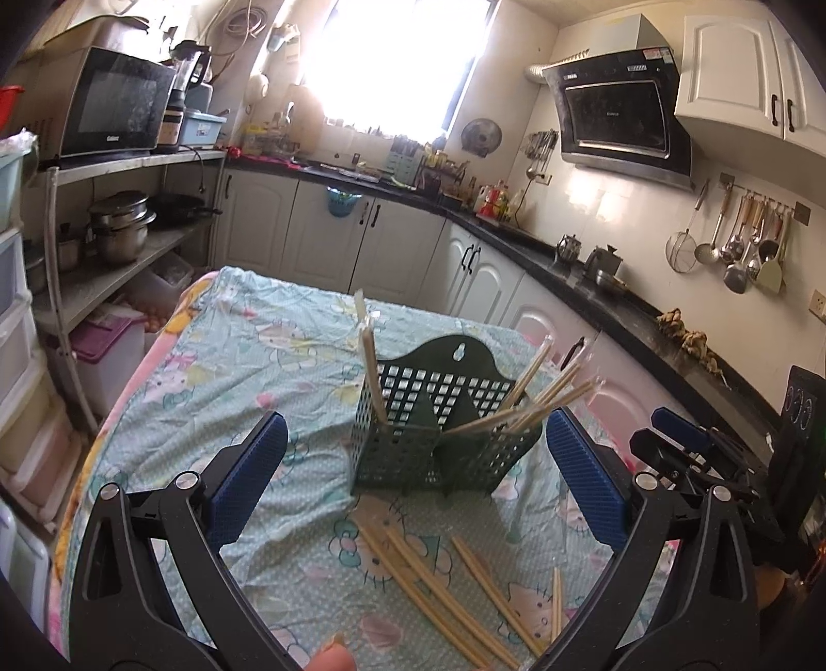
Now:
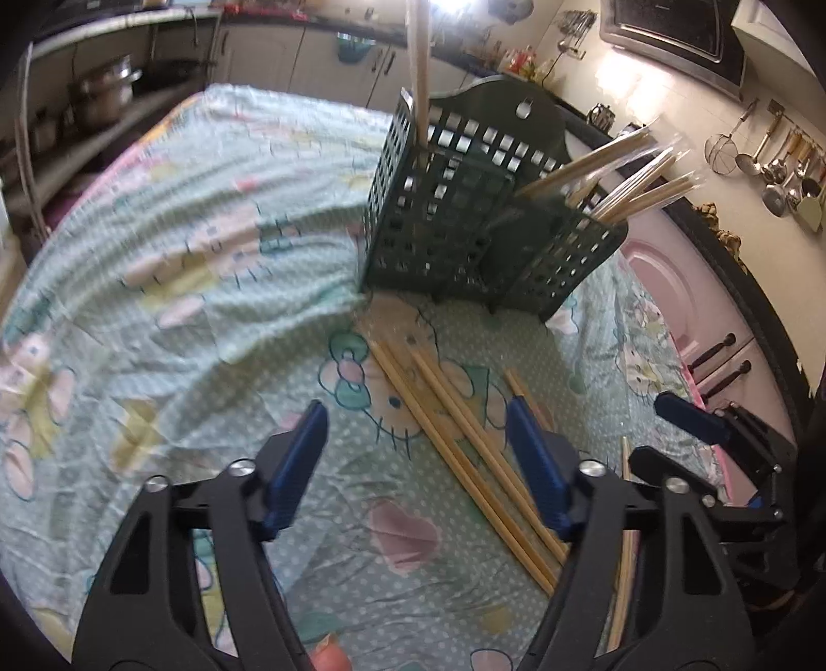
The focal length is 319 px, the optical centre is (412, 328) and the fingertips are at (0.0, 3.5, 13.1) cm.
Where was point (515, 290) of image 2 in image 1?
[461, 480]
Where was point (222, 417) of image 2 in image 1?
[273, 569]
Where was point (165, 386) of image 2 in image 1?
[234, 551]
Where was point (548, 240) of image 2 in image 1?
[478, 451]
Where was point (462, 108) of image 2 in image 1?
[412, 363]
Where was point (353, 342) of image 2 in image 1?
[348, 527]
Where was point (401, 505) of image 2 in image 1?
[379, 616]
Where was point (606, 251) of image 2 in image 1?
[526, 447]
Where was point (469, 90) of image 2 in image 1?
[417, 347]
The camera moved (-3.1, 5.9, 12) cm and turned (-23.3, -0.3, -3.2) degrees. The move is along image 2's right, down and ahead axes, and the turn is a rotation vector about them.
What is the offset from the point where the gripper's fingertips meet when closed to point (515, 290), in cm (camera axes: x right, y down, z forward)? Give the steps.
Same point in image 1: (461, 480)
Lens distortion: small
With the camera's turn undone = (461, 480) rotated by (23.3, 0.3, 3.2) degrees = (454, 342)
Shift in x = 454 - 515 = -61 px
Pixels from centre = 454 - 412 = 42 px
Depth = (focal length * move right - pixels from centre * move ahead) / shift = (319 * (-3.1) - 42 * 12) / (-61) = (-988.9 - 504) / (-61) = -1492.9 / (-61) = 24.5 cm
Right of the camera ~ 8.2 cm
Down from the camera ~ -3.1 cm
From the fingertips = (right, down, depth) - fingertips = (8.2, -3.1, 24.5) - (0.0, 3.5, 13.1) = (8.2, -6.6, 11.4) cm
Between the fingers? no
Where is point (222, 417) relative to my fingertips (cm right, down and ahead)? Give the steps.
Same point in image 1: (273, 569)
Lens distortion: too large to triangulate
Depth by eye ~ 12.7 cm
Right of the camera ~ -9.0 cm
Down from the camera ~ 4.2 cm
From the fingertips = (right, down, depth) - fingertips = (-9.0, 4.2, 12.7) - (0.0, 3.5, 13.1) = (-9.0, 0.7, -0.4) cm
Between the fingers? no
